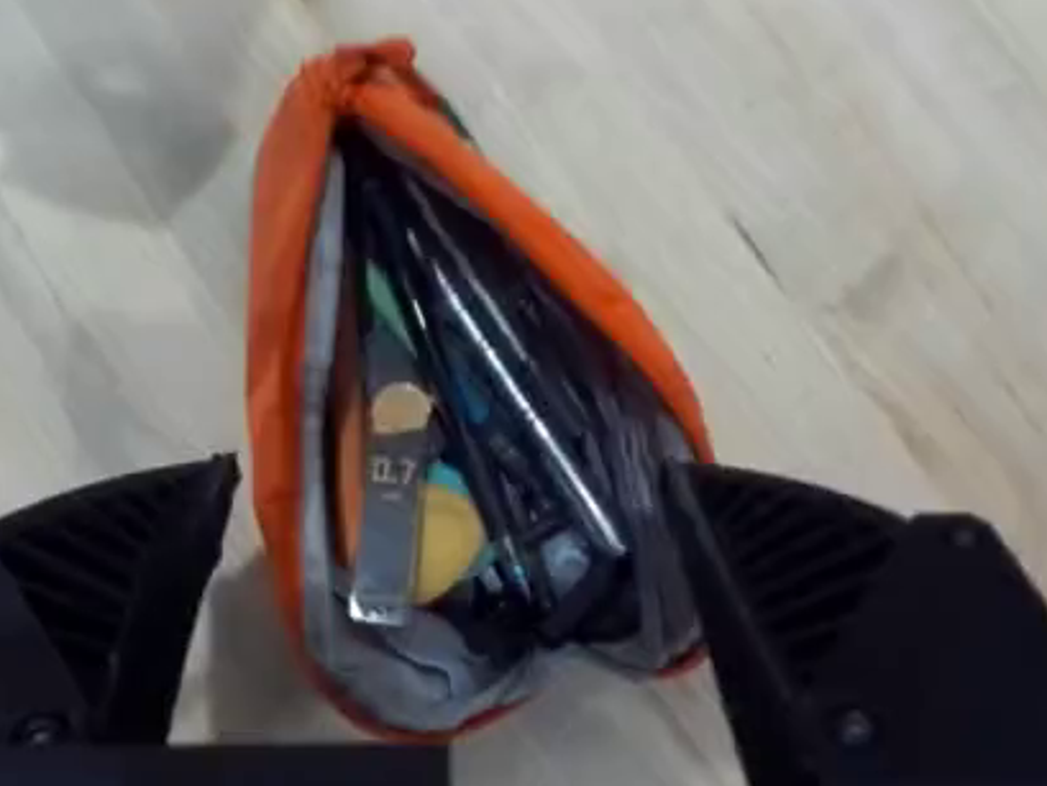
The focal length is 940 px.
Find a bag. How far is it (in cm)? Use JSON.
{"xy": [418, 679], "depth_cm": 28.1}
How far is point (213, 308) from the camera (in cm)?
35.2
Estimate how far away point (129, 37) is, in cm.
36.4
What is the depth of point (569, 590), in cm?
30.8
